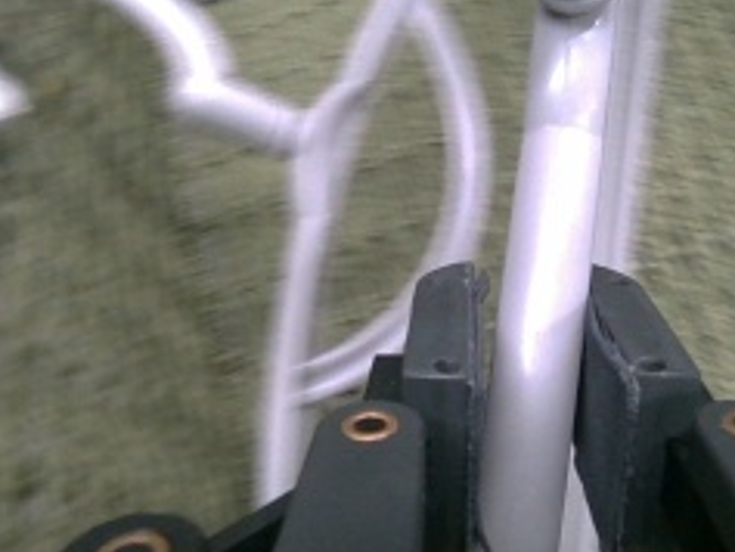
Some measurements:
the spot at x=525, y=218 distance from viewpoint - 10.0 cm
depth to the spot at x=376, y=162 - 24.4 cm
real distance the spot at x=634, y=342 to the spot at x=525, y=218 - 2.7 cm
